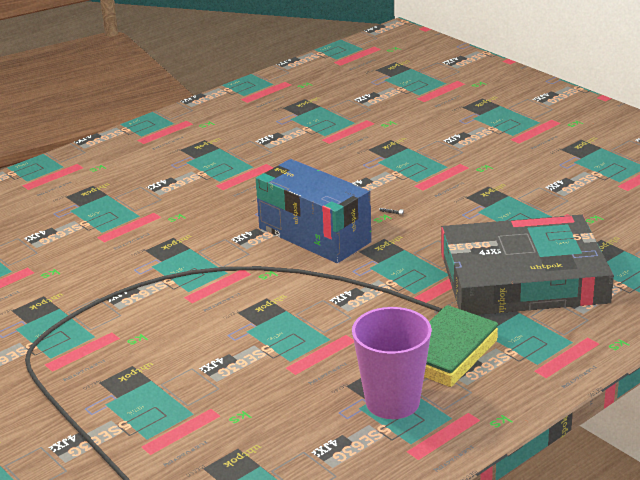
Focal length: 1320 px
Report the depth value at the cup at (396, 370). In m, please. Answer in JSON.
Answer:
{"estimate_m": 1.33}
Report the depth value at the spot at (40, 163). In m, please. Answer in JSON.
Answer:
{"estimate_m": 1.89}
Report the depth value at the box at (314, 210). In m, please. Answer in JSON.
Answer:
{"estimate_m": 1.62}
